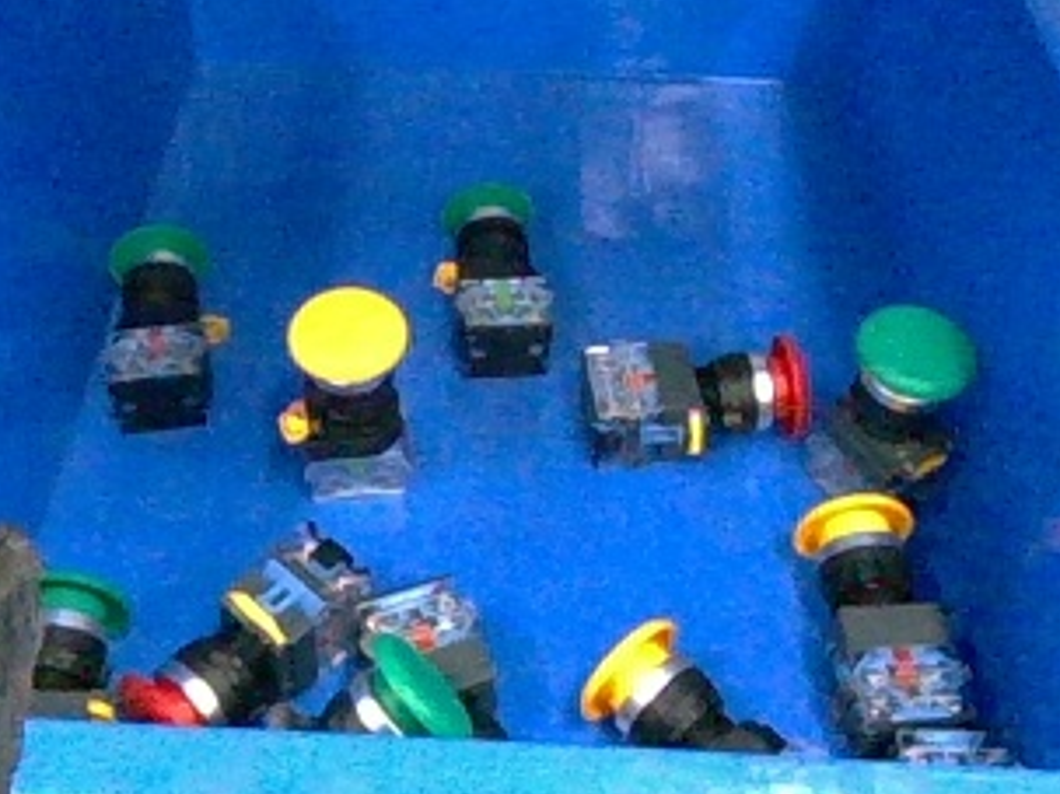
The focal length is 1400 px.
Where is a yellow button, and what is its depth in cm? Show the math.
Pixel: (351, 330)
Opposite edges: (288, 337), (407, 337)
Span in the image = 407 - 288 = 119 px
Physical span ~ 4.1 cm
Depth = focal length * physical span / span in the image = 1400 * 4.1 / 119 = 48.2 cm
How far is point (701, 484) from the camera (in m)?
0.499
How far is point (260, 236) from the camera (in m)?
0.601
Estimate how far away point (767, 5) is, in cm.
67.1
